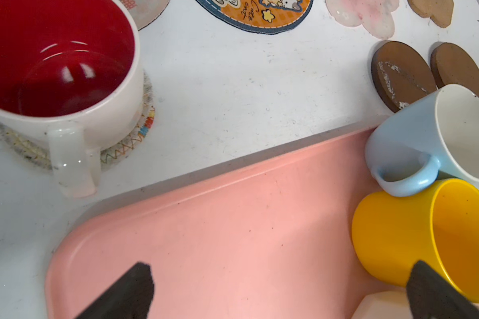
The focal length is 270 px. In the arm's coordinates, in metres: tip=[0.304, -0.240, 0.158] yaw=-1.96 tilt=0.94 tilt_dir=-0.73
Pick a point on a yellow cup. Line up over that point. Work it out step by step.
Yellow cup: pixel (414, 229)
Where the gripper would land: (205, 255)
Offset right in the picture ≈ 0.147 m
Offset up in the picture ≈ 0.017 m
Picture right, in the arm's axes = (cos(yaw), sin(yaw)) = (cos(-1.96), sin(-1.96)) = (-0.379, -0.925)
Picture up, in the arm's axes = (-sin(yaw), cos(yaw)) = (0.925, -0.379)
Move = offset right × picture right + offset up × picture up = 0.147 × (-0.379, -0.925) + 0.017 × (0.925, -0.379) = (-0.040, -0.142) m
Target = tip + move = (0.304, -0.240) + (-0.040, -0.142) = (0.264, -0.382) m
Length of the move = √((-0.040)² + (-0.142)²) = 0.148 m
Already lined up (within 0.02 m)? 0.148 ≥ 0.02, so no
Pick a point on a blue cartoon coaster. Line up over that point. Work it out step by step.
Blue cartoon coaster: pixel (262, 2)
Where the gripper would land: (205, 255)
Offset right in the picture ≈ 0.040 m
Offset up in the picture ≈ 0.255 m
Picture right, in the arm's axes = (cos(yaw), sin(yaw)) = (cos(-1.96), sin(-1.96)) = (-0.379, -0.925)
Picture up, in the arm's axes = (-sin(yaw), cos(yaw)) = (0.925, -0.379)
Move = offset right × picture right + offset up × picture up = 0.040 × (-0.379, -0.925) + 0.255 × (0.925, -0.379) = (0.221, -0.134) m
Target = tip + move = (0.304, -0.240) + (0.221, -0.134) = (0.525, -0.374) m
Length of the move = √(0.221² + (-0.134)²) = 0.258 m
Already lined up (within 0.02 m)? 0.258 ≥ 0.02, so no
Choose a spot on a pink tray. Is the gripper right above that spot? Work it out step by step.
Pink tray: pixel (262, 282)
Where the gripper would land: (205, 255)
Offset right in the picture ≈ 0.048 m
Offset up in the picture ≈ -0.020 m
Picture right, in the arm's axes = (cos(yaw), sin(yaw)) = (cos(-1.96), sin(-1.96)) = (-0.379, -0.925)
Picture up, in the arm's axes = (-sin(yaw), cos(yaw)) = (0.925, -0.379)
Move = offset right × picture right + offset up × picture up = 0.048 × (-0.379, -0.925) + (-0.020) × (0.925, -0.379) = (-0.037, -0.037) m
Target = tip + move = (0.304, -0.240) + (-0.037, -0.037) = (0.267, -0.277) m
Length of the move = √((-0.037)² + (-0.037)²) = 0.052 m
Lined up (within 0.02 m)? 0.052 ≥ 0.02, so no
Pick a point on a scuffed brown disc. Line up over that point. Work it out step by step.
Scuffed brown disc: pixel (401, 74)
Where the gripper would land: (205, 255)
Offset right in the picture ≈ 0.241 m
Offset up in the picture ≈ 0.207 m
Picture right, in the arm's axes = (cos(yaw), sin(yaw)) = (cos(-1.96), sin(-1.96)) = (-0.379, -0.925)
Picture up, in the arm's axes = (-sin(yaw), cos(yaw)) = (0.925, -0.379)
Move = offset right × picture right + offset up × picture up = 0.241 × (-0.379, -0.925) + 0.207 × (0.925, -0.379) = (0.100, -0.301) m
Target = tip + move = (0.304, -0.240) + (0.100, -0.301) = (0.404, -0.541) m
Length of the move = √(0.100² + (-0.301)²) = 0.317 m
Already lined up (within 0.02 m)? 0.317 ≥ 0.02, so no
